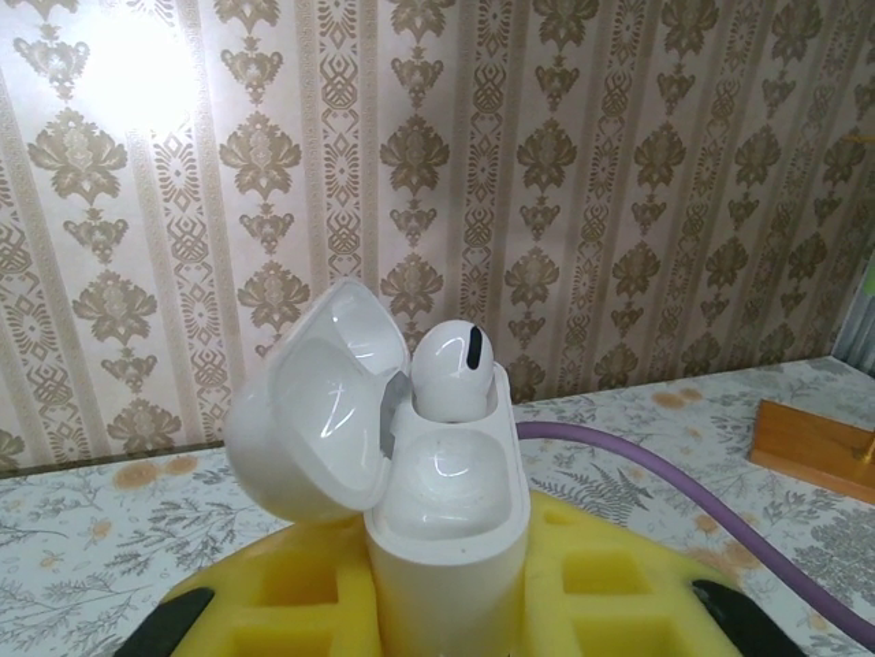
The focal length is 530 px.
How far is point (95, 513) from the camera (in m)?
0.475
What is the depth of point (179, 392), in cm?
54.6
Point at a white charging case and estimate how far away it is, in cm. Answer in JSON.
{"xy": [451, 535], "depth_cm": 6.2}
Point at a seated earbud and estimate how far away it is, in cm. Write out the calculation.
Pixel: (451, 363)
Endpoints: (410, 371), (492, 371)
Size in pixels = 492 − 410 = 82 px
Real size ≈ 1.4 cm
Distance = focal length × real size ÷ size in pixels = 530 × 1.4 ÷ 82 = 9.0 cm
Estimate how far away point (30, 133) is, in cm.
41.6
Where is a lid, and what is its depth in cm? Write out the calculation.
Pixel: (308, 411)
Endpoints: (267, 358), (389, 460)
Size in pixels = √((389 − 267)² + (460 − 358)²) = 159 px
Real size ≈ 2.1 cm
Distance = focal length × real size ÷ size in pixels = 530 × 2.1 ÷ 159 = 7.0 cm
